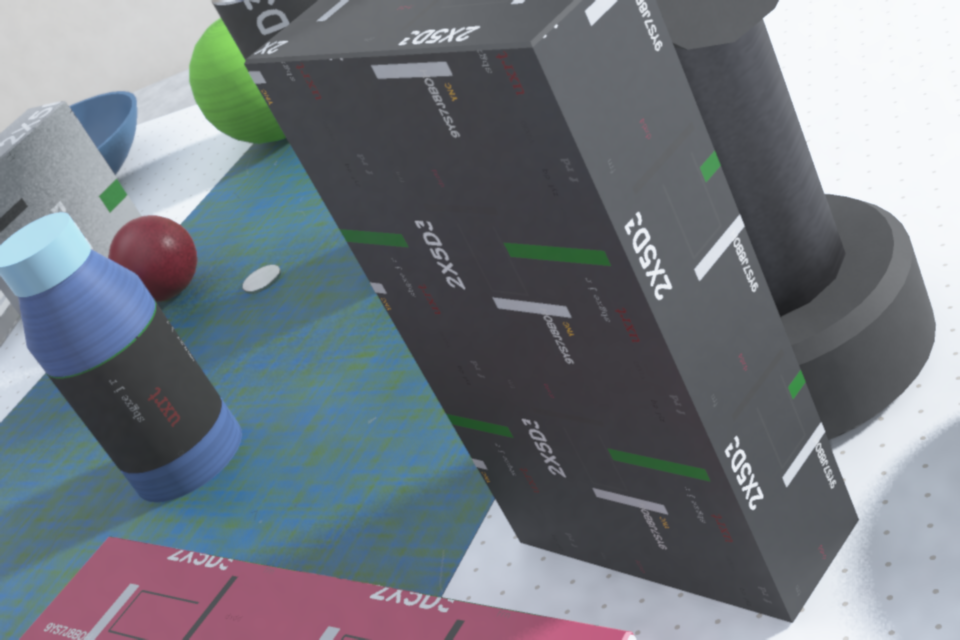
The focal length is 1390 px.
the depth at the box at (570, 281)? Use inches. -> 11.8 in.
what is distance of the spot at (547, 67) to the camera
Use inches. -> 10.2 in.
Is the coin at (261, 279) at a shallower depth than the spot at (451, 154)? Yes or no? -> No.
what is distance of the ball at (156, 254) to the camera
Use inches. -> 24.4 in.
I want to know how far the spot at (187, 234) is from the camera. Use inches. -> 25.0 in.
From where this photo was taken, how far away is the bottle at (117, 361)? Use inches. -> 18.7 in.
